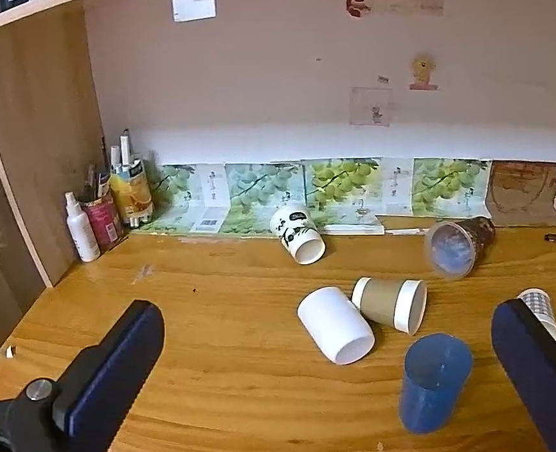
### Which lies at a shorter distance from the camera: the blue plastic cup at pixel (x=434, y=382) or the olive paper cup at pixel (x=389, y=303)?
the blue plastic cup

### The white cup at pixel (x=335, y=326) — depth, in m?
0.444 m

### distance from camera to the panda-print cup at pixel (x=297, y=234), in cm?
61.0 cm

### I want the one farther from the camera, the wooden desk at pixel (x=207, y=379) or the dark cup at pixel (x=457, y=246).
the dark cup

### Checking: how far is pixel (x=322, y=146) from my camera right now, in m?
0.709 m

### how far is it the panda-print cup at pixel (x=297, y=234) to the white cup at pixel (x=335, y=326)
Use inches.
7.8 in

